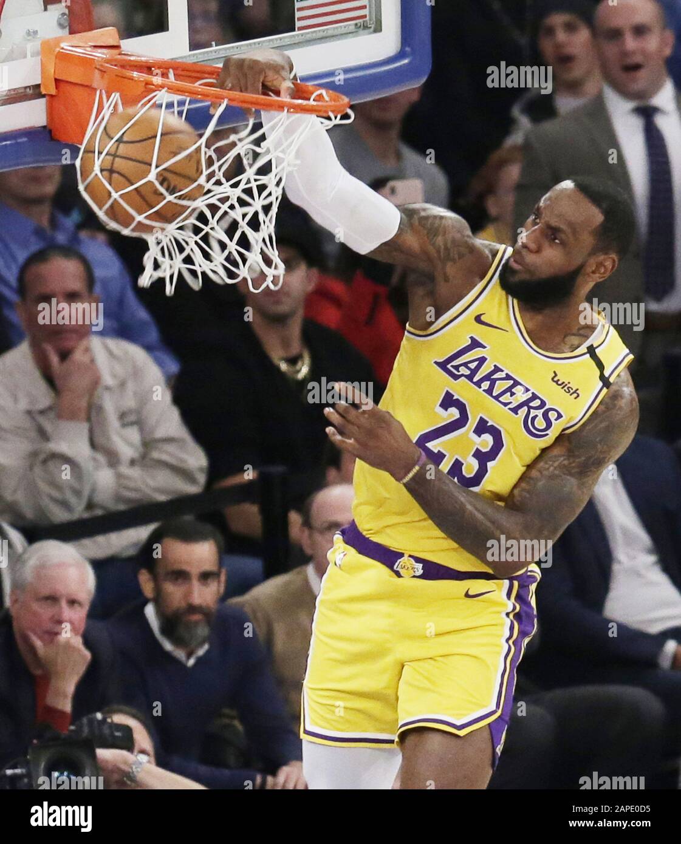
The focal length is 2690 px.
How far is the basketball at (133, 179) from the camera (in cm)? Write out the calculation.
Opposite edges: (140, 107), (140, 235)
True size ≈ 28.8 cm
Apparent size = 235 − 107 = 128 px
Distance = focal length × true size ÷ apparent size = 2690 × 28.8 ÷ 128 = 605.2 cm
